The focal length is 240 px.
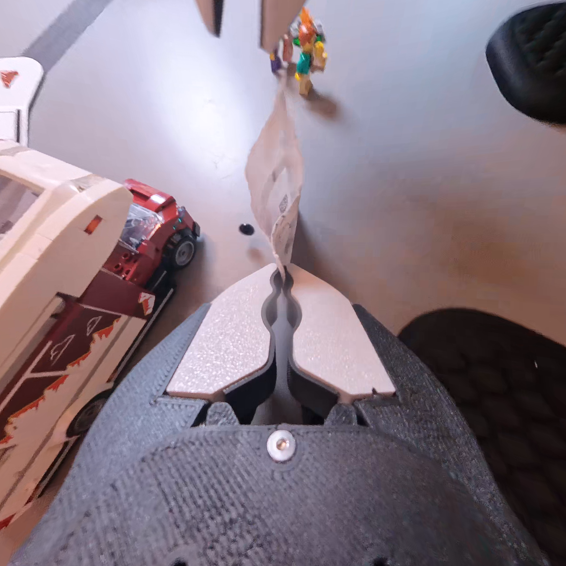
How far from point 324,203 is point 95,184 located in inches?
5.47

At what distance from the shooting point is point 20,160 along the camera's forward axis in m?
0.10

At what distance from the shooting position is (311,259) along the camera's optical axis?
16.8cm

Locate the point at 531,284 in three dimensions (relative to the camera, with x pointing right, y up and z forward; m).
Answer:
(0.162, -0.001, 0.155)

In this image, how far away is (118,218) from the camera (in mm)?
102

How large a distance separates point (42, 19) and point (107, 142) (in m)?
0.22

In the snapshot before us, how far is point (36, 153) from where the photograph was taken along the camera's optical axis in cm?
10.5

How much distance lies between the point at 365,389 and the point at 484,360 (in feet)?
0.34

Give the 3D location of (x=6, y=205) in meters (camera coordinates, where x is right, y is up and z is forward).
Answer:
(-0.106, 0.030, 0.092)

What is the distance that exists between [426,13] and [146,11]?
0.992 feet

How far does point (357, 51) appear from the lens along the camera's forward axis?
0.23m

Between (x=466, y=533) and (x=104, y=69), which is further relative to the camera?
(x=104, y=69)

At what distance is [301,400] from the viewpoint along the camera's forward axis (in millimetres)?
76

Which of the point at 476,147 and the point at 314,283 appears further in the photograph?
the point at 476,147

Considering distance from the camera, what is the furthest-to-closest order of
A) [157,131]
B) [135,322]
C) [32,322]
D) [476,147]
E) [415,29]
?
[415,29], [157,131], [476,147], [135,322], [32,322]

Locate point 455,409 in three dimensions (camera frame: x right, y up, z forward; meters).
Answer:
(0.044, -0.032, 0.061)

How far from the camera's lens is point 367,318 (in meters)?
0.09

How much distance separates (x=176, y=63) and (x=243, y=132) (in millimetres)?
119

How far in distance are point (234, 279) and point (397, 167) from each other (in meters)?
0.15

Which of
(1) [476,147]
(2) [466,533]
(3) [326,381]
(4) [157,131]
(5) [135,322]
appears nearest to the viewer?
(2) [466,533]

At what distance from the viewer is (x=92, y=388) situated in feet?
0.42

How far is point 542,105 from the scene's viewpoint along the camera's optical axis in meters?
0.19
